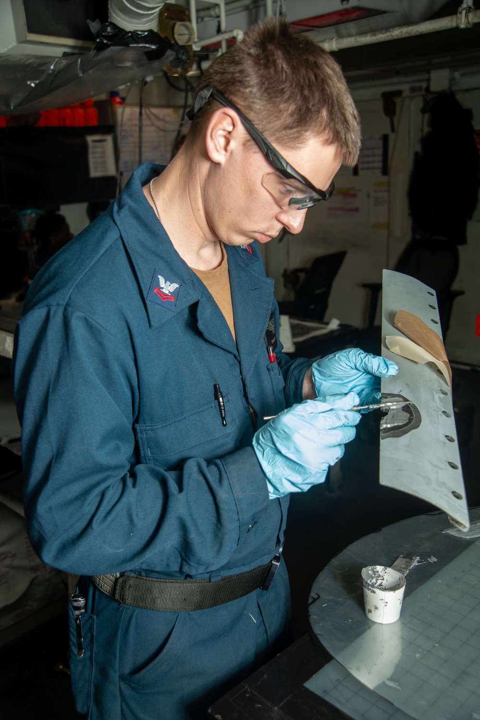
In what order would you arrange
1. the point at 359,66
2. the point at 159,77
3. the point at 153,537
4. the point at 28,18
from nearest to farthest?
the point at 153,537
the point at 28,18
the point at 359,66
the point at 159,77

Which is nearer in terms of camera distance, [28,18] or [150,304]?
[150,304]

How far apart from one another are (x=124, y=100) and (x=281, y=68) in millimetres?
3984

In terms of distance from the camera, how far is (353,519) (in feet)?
9.20

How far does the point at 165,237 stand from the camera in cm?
93

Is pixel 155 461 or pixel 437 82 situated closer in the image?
pixel 155 461

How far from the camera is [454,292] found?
3832mm

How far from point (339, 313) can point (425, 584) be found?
4.53m

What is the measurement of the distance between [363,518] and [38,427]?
7.62ft

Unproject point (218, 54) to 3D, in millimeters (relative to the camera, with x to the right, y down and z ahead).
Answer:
(-109, -1526, 2723)

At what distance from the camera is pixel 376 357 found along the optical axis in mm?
1128

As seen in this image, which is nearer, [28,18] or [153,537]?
[153,537]

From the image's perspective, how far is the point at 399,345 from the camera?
3.79 feet

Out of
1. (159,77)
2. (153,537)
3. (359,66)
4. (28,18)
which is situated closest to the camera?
(153,537)

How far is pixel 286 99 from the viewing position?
82 cm

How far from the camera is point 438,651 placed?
94cm

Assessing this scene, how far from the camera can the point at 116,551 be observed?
814 mm

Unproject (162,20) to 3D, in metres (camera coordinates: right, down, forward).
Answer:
(-0.33, -1.47, 2.36)

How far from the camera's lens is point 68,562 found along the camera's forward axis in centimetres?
79

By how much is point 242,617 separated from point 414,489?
0.45m

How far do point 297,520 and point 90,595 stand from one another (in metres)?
1.89

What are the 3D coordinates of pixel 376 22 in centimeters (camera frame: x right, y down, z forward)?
(54, -133, 216)

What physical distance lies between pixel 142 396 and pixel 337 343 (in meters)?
2.26
